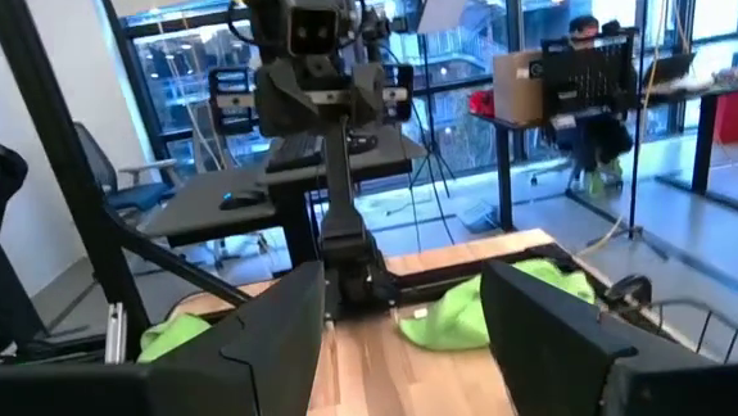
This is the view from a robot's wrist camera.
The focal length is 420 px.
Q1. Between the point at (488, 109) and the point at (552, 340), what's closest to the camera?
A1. The point at (552, 340)

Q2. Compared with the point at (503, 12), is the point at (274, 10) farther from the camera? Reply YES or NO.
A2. NO

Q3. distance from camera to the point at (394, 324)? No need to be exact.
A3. 0.7 m

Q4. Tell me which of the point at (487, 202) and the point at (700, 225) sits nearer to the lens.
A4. The point at (700, 225)

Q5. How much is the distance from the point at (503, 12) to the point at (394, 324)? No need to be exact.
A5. 3.4 m

